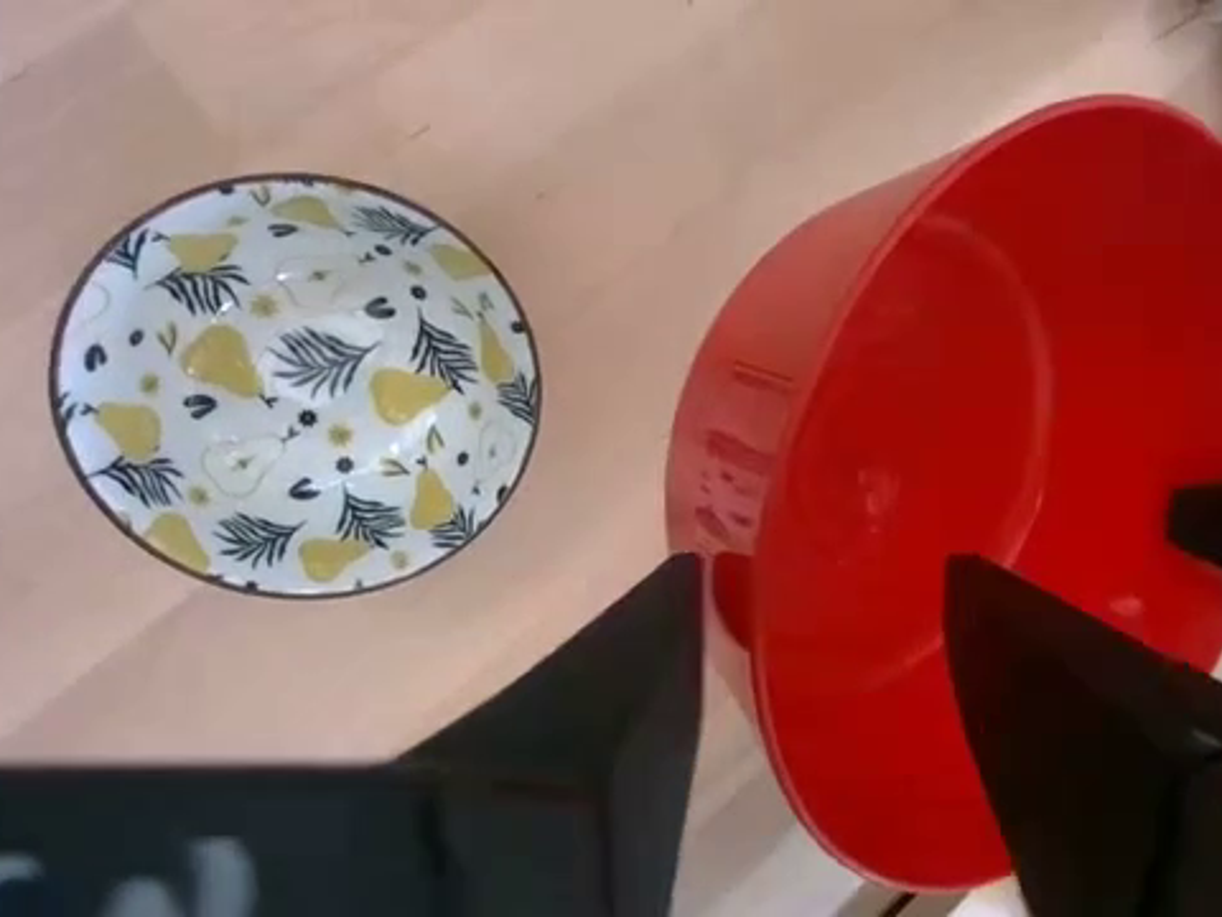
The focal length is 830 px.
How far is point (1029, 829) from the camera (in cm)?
8.1
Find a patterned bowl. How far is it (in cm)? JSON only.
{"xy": [296, 355], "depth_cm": 26.2}
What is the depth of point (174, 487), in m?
0.235
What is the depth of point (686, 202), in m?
0.311
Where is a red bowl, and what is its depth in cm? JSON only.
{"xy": [999, 355], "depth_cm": 16.7}
